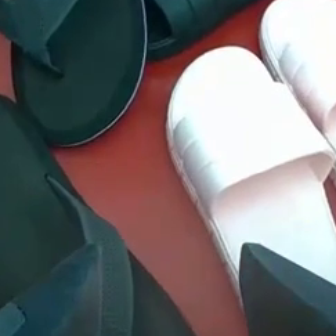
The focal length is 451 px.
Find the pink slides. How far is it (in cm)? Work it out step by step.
Location: (250, 157)
Edge pixels: (202, 216), (332, 152)
Size in the image = sqrt((332 - 202)**2 + (216 - 152)**2) = 145 px
Real size ~ 9.9 cm
Depth = focal length * real size / size in the image = 451 * 9.9 / 145 = 30.8 cm
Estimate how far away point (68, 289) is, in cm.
7.8
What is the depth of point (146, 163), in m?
0.36
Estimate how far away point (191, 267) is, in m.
0.34
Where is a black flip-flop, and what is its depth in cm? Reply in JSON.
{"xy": [42, 248], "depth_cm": 30.0}
